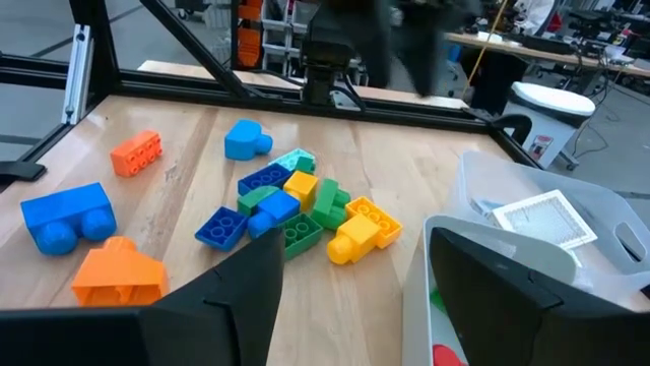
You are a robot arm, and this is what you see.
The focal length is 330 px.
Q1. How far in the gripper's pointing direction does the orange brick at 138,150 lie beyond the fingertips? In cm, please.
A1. approx. 28.9 cm

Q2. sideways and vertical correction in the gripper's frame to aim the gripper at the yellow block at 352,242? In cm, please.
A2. 1.5 cm to the right, 11.5 cm down

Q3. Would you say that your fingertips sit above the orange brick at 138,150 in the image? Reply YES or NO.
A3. NO

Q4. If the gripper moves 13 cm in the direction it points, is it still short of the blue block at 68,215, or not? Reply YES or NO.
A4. YES

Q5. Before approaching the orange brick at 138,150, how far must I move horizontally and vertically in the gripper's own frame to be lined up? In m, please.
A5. 0.239 m to the left, 0.045 m down

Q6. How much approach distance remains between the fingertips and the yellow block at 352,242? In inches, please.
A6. approx. 7.6 in

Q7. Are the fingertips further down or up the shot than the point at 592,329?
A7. up

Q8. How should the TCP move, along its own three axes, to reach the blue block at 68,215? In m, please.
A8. 0.244 m to the left, 0.073 m down, 0.170 m forward

